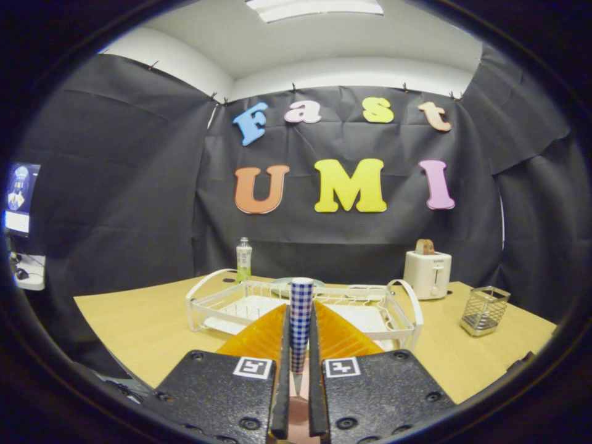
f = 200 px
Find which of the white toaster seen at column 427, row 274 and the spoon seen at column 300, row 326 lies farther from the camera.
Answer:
white toaster
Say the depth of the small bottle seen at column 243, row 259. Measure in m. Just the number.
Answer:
0.696
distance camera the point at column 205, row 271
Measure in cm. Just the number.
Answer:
102.6
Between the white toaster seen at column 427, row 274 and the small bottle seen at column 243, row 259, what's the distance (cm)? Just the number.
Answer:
62.4
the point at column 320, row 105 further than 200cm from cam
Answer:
No
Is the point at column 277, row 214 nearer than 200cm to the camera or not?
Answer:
Yes
